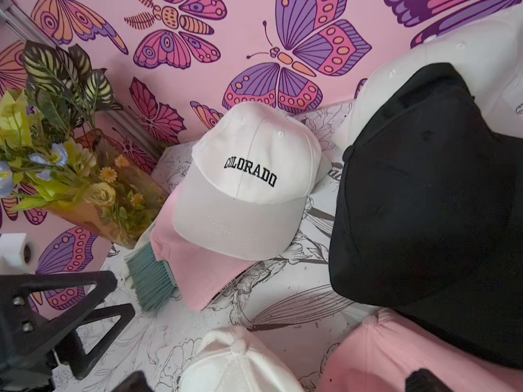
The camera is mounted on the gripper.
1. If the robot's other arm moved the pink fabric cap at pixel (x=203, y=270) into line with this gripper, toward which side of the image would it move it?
Right.
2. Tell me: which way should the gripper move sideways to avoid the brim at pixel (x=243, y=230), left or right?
Right.
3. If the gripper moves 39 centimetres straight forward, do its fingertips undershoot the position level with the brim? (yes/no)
No.
